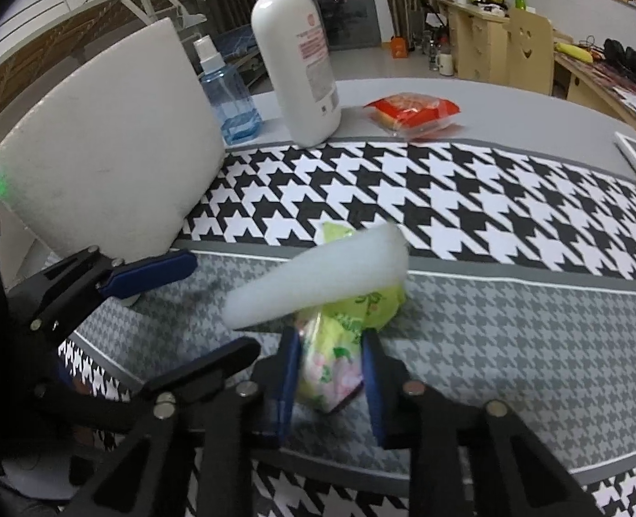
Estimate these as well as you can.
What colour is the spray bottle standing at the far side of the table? The spray bottle is blue.
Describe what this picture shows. Black gripper jaws with blue pads reach towards a green and pink patterned packet with a white, rounded stick-like object lying over it, on a houndstooth-patterned cloth with bottles and a red packet behind.
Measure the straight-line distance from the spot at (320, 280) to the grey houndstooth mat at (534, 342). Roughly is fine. roughly 11 centimetres
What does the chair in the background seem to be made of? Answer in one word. Wood
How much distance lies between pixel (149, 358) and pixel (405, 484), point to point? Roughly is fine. Around 17 centimetres.
